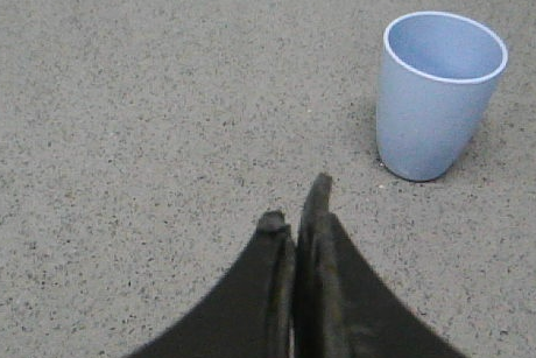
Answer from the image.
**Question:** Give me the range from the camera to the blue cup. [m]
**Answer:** 0.412 m.

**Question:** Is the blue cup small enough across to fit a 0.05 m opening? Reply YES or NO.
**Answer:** NO.

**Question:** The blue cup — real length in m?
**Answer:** 0.117 m.

